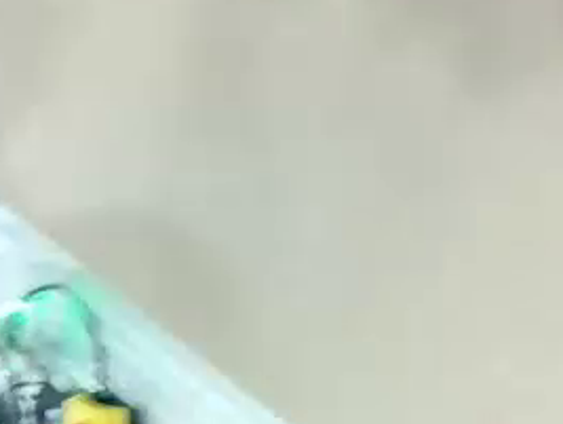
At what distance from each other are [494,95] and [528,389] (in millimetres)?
166

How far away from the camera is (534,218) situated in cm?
40.8

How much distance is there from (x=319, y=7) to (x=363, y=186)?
12.7 centimetres

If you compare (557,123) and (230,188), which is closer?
(557,123)

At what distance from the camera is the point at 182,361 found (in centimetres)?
84.9

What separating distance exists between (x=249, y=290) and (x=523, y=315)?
0.732 ft

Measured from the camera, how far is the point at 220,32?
0.579m

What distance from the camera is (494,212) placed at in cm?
42.5

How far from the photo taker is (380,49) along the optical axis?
1.559ft

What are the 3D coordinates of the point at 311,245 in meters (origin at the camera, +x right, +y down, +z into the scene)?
(0.020, 0.023, 0.524)

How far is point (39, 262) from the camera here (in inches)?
41.86

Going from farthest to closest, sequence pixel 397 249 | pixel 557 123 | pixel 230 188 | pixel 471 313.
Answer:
pixel 230 188 > pixel 397 249 > pixel 471 313 > pixel 557 123

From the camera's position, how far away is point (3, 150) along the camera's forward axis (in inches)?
33.30

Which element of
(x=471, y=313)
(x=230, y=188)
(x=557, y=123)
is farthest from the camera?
(x=230, y=188)

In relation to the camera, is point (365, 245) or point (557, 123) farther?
point (365, 245)

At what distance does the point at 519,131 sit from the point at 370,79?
11.1 cm

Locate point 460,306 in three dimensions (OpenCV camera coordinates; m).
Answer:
(0.107, 0.055, 0.442)

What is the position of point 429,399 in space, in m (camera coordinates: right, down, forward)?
(0.093, 0.115, 0.458)

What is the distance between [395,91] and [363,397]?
0.199 m

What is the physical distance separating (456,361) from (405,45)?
0.194 metres

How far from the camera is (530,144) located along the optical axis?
408 millimetres

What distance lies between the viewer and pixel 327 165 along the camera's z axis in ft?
1.673

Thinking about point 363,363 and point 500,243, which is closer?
point 500,243
